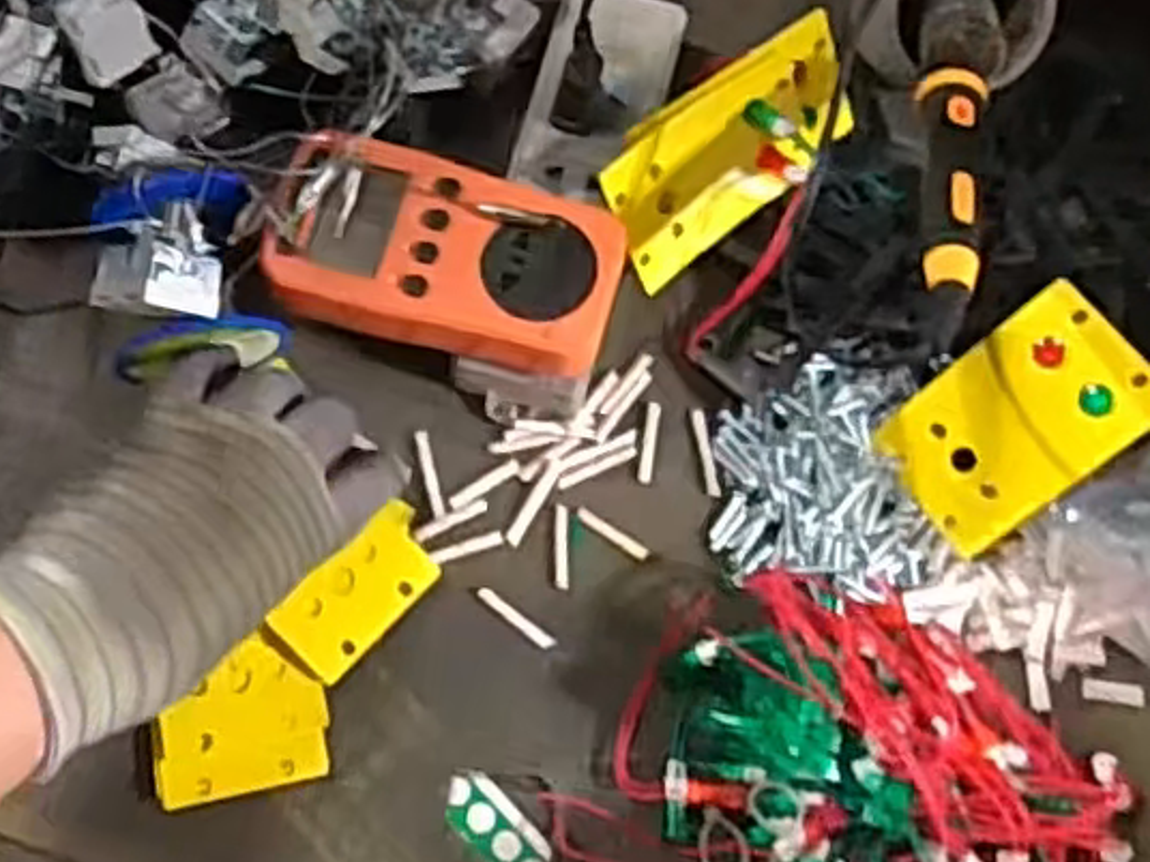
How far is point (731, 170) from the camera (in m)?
0.506
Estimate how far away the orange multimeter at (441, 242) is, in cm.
47.9
